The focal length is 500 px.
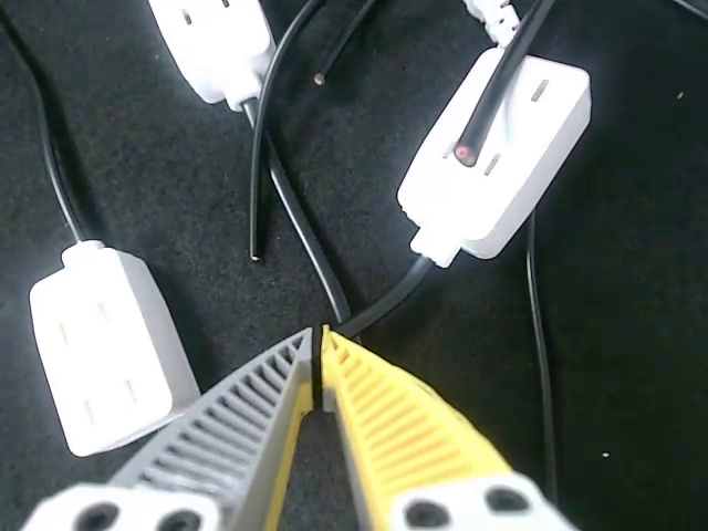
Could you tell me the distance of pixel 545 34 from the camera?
5.91 inches

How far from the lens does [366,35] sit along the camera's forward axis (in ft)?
0.510

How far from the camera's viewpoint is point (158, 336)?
0.132 meters

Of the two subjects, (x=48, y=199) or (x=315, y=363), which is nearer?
(x=315, y=363)

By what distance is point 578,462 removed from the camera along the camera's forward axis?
5.16 inches

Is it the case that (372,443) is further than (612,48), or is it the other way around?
(612,48)

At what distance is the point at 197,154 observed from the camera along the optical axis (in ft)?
0.505

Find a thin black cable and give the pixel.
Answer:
(297, 216)

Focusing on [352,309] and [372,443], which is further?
[352,309]

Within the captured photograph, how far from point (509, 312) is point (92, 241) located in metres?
0.118

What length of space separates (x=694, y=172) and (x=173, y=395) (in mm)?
152

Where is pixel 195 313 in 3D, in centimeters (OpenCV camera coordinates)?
(-4.3, 1.6, 14.6)

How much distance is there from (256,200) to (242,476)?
3.41 inches

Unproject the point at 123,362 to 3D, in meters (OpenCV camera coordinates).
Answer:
(-0.055, 0.026, 0.126)

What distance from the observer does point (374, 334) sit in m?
0.141

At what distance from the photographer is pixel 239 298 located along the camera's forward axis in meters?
0.146

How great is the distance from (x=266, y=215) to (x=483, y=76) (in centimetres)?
7.1

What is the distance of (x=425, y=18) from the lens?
154 millimetres
